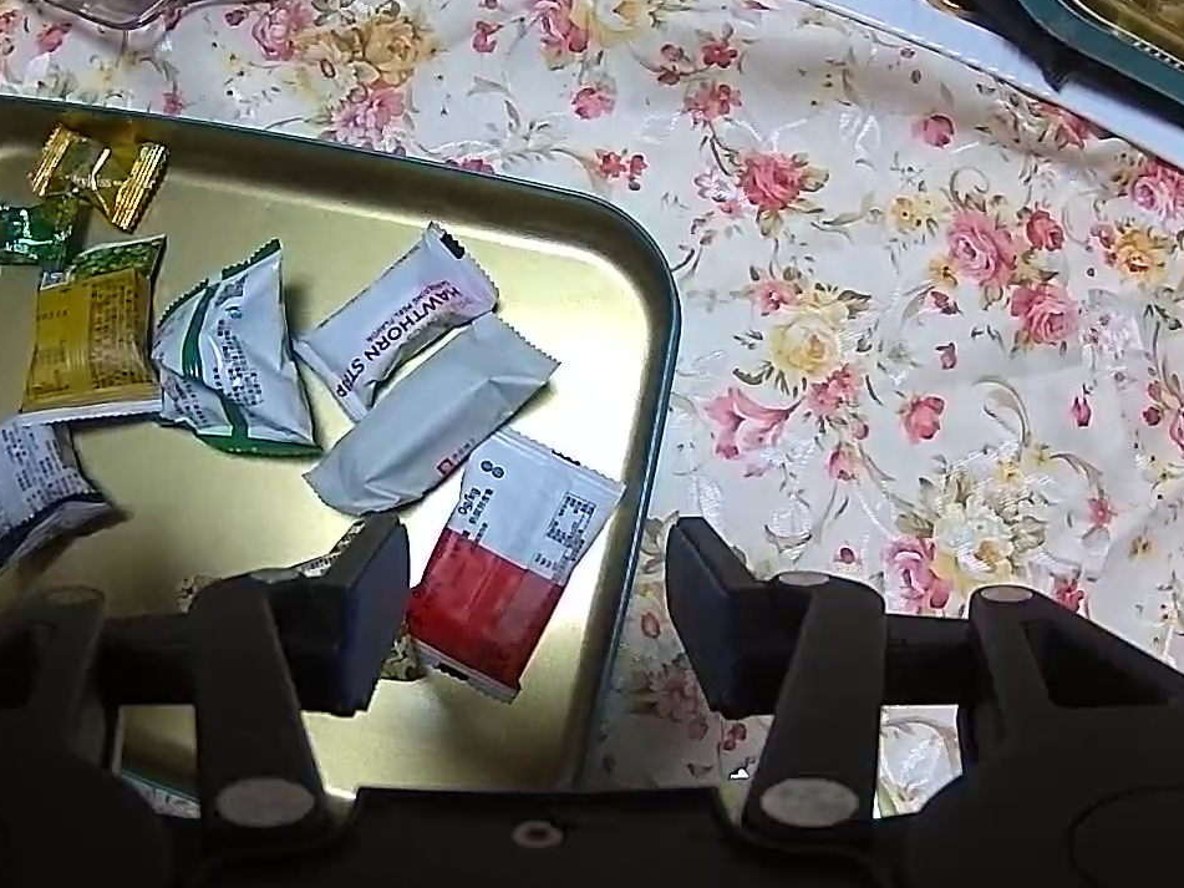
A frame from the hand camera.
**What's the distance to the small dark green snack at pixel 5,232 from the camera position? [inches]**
11.9 in

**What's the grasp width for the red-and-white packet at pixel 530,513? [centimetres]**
4.0 cm

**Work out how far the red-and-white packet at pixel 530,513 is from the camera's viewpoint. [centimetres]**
27.3 cm

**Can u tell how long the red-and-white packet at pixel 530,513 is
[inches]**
2.9 in

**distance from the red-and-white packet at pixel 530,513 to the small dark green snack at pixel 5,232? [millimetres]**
218 mm

